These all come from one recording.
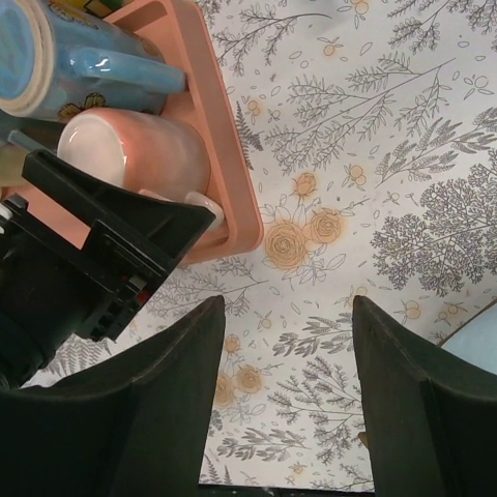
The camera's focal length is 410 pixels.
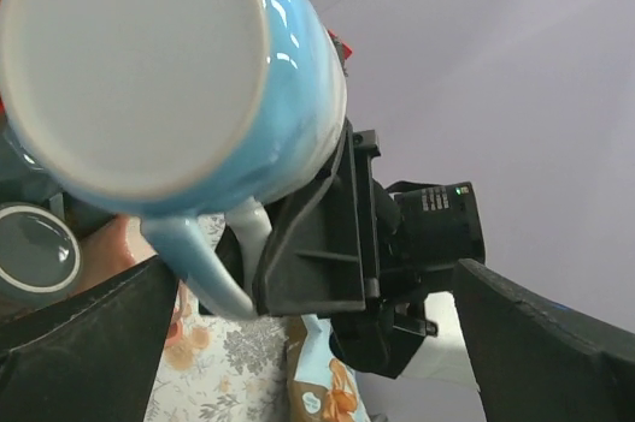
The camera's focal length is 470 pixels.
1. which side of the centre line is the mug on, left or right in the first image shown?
Left.
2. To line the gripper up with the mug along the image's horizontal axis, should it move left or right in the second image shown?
Left.
